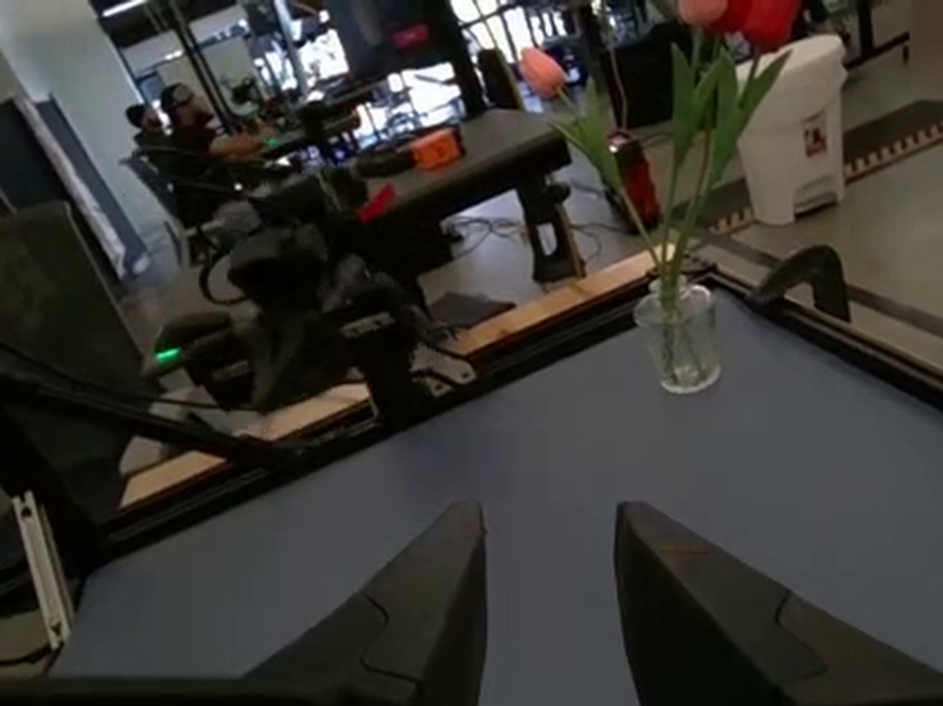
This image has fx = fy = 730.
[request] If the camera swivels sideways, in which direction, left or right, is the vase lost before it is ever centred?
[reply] left
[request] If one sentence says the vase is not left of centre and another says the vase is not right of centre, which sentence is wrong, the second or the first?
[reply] the second
